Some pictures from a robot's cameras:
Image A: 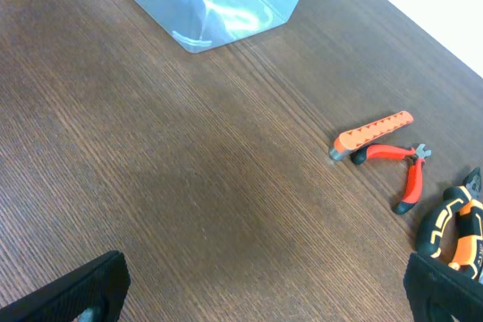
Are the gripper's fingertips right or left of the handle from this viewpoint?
left
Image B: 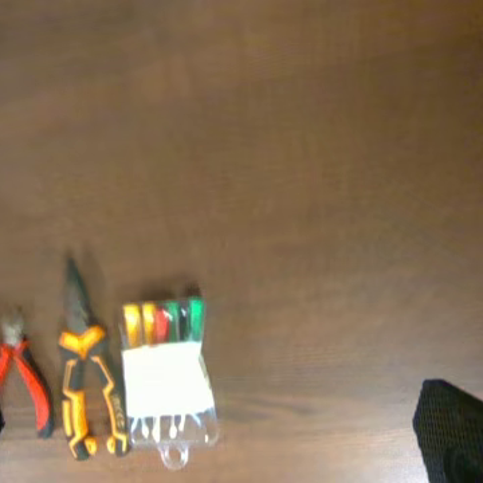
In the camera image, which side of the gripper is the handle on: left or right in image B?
left
